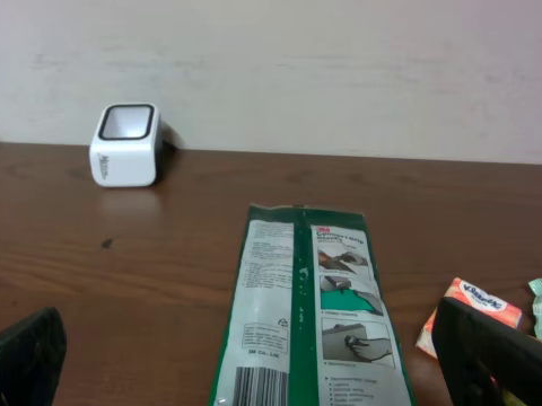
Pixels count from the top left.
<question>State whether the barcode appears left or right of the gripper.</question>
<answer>Looks like right.</answer>
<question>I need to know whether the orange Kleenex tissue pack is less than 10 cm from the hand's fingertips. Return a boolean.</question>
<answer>False</answer>
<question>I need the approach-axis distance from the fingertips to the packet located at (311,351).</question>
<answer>It's 12.7 cm.</answer>
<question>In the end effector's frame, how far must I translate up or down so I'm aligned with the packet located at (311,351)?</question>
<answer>It's 14.1 cm down in the gripper's frame.</answer>
